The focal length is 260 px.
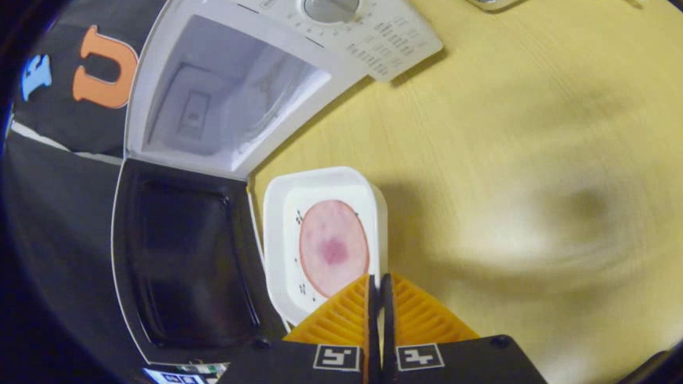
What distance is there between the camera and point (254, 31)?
7.09 inches

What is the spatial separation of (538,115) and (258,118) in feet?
1.276

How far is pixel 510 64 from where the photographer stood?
162 mm

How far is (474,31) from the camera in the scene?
0.187 meters

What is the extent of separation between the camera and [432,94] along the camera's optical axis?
0.728 ft

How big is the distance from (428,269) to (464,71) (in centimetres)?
21.6

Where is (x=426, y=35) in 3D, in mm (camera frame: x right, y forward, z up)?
(73, 179, 161)

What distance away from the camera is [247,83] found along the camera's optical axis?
0.413 meters

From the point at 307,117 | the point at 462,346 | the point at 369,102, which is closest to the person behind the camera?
the point at 462,346

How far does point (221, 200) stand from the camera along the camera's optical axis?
437 mm

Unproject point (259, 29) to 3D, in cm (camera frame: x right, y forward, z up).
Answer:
(-8.2, 17.8, 16.6)

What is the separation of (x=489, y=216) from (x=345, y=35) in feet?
0.679

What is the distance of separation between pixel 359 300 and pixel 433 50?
0.246m

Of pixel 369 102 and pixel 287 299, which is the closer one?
pixel 287 299

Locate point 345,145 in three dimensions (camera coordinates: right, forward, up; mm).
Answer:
(4, 302, 64)

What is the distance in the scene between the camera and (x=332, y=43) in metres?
0.184

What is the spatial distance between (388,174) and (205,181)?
327 mm

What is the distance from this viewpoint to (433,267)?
20.0 centimetres

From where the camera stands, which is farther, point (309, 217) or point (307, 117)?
point (307, 117)

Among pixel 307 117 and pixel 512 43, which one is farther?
pixel 307 117

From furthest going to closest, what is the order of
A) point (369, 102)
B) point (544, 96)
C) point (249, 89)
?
point (249, 89) > point (369, 102) > point (544, 96)

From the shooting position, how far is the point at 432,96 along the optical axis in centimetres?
22.2

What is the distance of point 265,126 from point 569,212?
39.9cm
